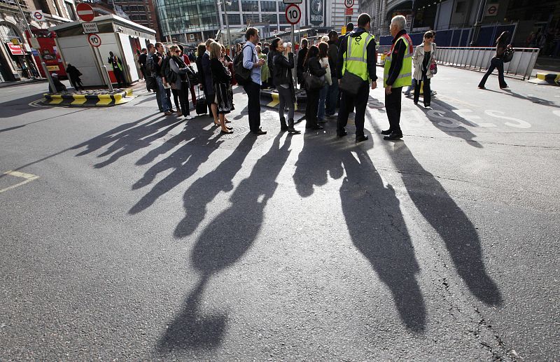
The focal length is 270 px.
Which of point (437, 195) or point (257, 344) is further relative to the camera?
point (437, 195)

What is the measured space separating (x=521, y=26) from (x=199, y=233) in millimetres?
39411

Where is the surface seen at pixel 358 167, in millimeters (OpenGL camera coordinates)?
(1292, 218, -4438)

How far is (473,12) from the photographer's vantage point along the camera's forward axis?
3297 centimetres

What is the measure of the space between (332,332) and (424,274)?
1006mm

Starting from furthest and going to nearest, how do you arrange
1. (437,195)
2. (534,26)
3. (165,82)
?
(534,26) > (165,82) > (437,195)

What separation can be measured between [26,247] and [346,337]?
3.38m

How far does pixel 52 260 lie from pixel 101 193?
1.46 metres

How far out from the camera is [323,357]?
1.73 metres

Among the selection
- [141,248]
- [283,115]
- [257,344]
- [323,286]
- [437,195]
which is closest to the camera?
[257,344]

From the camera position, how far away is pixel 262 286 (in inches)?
89.3

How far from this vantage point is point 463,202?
3.36 meters

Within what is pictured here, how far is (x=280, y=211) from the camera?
3324 millimetres

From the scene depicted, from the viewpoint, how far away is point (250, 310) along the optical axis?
206 centimetres

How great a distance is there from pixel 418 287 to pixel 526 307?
28.1 inches

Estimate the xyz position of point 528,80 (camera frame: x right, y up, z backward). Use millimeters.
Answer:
(10880, 4376, -11828)

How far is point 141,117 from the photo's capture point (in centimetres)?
869

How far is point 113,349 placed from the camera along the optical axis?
5.98 feet

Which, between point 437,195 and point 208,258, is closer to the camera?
point 208,258

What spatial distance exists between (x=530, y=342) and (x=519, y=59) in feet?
52.2

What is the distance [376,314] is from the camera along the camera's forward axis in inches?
78.4

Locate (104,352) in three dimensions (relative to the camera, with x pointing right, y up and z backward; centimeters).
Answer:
(-117, -114, -181)

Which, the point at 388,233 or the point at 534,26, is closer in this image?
the point at 388,233
